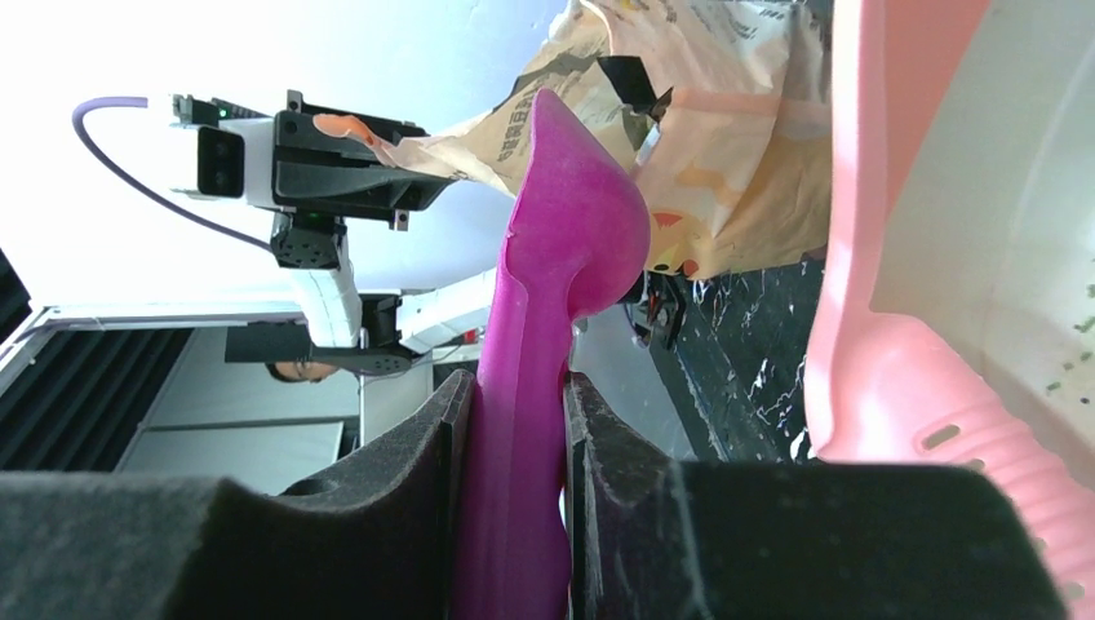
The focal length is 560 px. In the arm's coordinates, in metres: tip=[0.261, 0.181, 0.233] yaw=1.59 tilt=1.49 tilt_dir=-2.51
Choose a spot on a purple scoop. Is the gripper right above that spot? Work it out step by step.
Purple scoop: pixel (576, 246)
Where the gripper would land: (979, 374)
Offset right in the image ≈ -0.011 m
Offset up in the image ≈ 0.039 m
Image right, in the arm's axes = (cos(yaw), sin(yaw)) = (cos(1.59), sin(1.59)) = (-0.019, 1.000)
Image up, in the arm's axes = (-sin(yaw), cos(yaw)) = (-1.000, -0.019)
Move = offset right × image right + offset up × image up = -0.011 × (-0.019, 1.000) + 0.039 × (-1.000, -0.019) = (-0.039, -0.012) m
Goal = tip + move = (0.261, 0.181) + (-0.039, -0.012) = (0.222, 0.169) m
Length of the move = √((-0.039)² + (-0.012)²) = 0.041 m
Lined up (within 0.02 m)? 0.041 ≥ 0.02, so no
